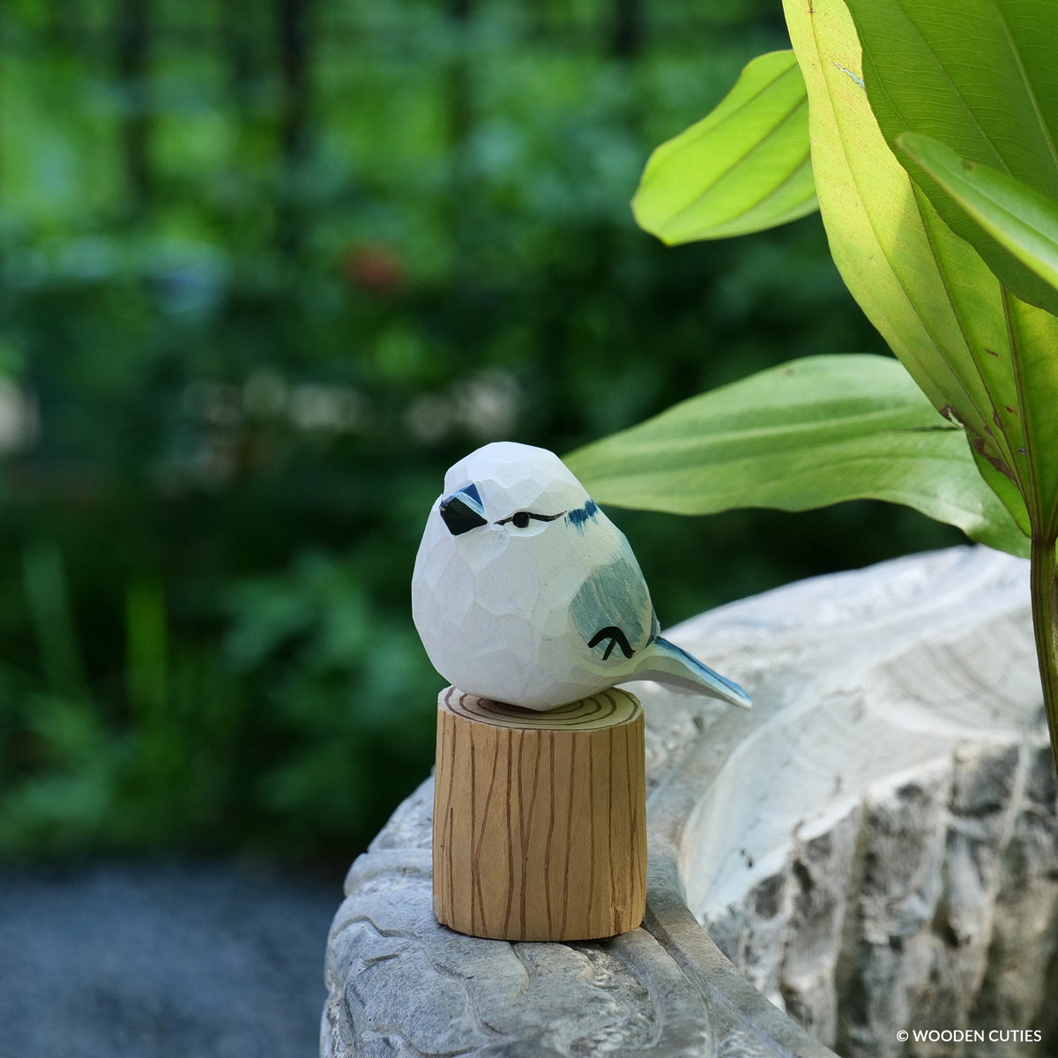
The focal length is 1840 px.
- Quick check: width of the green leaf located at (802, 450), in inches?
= 1.6
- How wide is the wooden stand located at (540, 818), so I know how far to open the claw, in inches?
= 1.9
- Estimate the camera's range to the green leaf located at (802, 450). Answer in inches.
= 19.2
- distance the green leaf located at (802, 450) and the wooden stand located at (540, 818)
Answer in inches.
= 5.3
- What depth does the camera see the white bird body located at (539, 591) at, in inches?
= 16.0
